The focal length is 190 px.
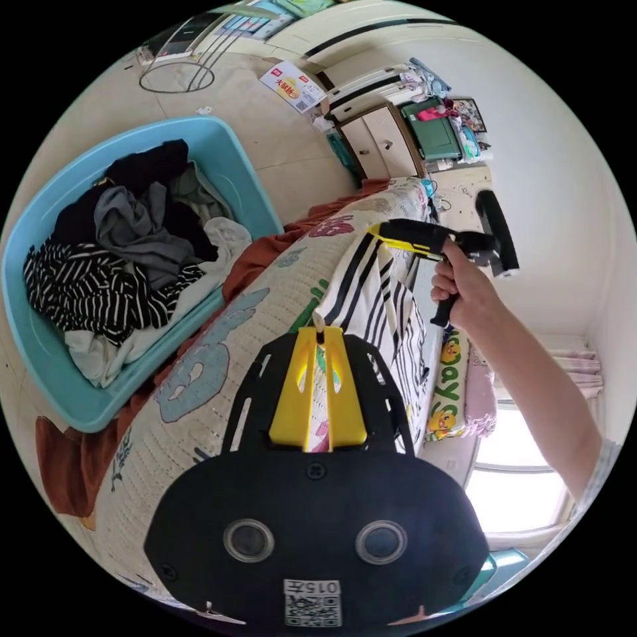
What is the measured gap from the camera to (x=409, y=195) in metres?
0.741

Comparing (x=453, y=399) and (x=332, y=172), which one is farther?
(x=453, y=399)

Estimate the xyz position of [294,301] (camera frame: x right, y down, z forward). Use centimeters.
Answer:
(-3.6, -3.1, 24.5)

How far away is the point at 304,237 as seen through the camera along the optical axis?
1.318ft

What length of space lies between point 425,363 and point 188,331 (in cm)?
85.6

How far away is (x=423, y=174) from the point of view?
1061 millimetres

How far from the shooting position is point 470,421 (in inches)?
54.60

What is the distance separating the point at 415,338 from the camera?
1.648 ft

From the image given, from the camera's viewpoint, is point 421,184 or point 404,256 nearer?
point 404,256

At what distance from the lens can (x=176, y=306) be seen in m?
0.375

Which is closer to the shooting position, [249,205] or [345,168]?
[249,205]

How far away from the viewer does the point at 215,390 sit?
0.546 ft

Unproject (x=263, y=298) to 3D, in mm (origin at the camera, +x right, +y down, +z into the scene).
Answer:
(-83, -38, 254)

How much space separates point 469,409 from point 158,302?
7.790 feet

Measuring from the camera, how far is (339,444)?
60 millimetres

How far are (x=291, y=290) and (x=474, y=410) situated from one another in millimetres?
2164

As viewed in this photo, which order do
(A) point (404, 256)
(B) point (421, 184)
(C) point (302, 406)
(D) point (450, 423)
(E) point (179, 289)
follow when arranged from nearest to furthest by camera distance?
(C) point (302, 406), (E) point (179, 289), (A) point (404, 256), (B) point (421, 184), (D) point (450, 423)

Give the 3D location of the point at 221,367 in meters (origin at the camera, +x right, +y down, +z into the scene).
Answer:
(-0.110, 0.047, 0.183)

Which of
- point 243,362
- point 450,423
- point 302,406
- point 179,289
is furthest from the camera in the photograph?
point 450,423

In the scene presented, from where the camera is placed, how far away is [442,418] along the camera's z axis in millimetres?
1557

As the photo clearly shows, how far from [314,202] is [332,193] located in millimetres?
260

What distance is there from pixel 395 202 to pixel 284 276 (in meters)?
0.597

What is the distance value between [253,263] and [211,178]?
14.78 inches
